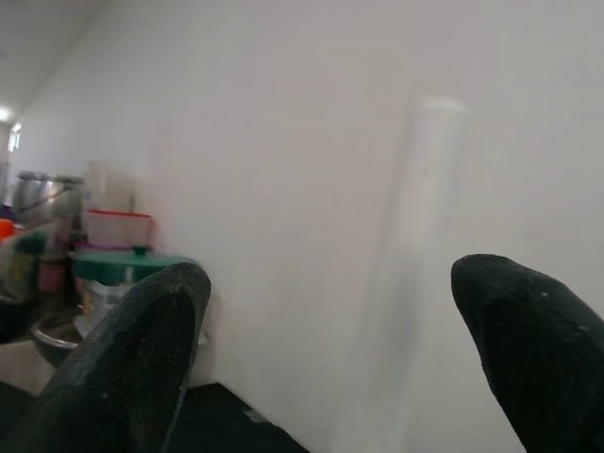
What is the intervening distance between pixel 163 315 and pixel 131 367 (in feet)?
0.042

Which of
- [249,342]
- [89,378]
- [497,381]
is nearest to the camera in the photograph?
[89,378]

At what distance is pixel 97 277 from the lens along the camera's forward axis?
95.8cm

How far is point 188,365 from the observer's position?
0.083 meters

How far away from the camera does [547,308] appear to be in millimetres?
70

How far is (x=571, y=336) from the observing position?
65 mm

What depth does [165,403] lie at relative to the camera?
0.071m

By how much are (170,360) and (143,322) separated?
0.010 metres

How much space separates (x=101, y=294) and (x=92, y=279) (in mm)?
76

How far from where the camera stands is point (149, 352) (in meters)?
0.068

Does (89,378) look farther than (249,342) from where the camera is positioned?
No

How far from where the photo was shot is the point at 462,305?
95mm

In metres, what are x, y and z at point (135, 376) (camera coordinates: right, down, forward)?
(-0.028, 0.024, 0.062)

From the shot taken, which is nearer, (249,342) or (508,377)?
(508,377)

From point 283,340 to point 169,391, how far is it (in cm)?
82.0

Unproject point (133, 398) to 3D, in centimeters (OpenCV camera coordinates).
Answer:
(-2.8, 2.7, 6.1)

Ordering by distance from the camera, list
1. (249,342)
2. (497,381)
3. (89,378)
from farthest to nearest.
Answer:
(249,342), (497,381), (89,378)

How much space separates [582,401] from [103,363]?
0.250 feet

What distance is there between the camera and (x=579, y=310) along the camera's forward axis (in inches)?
2.67

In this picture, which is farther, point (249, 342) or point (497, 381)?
point (249, 342)

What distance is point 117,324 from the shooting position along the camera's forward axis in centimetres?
6.8

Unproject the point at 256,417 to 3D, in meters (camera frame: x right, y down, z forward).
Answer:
(-0.116, 0.431, 0.871)
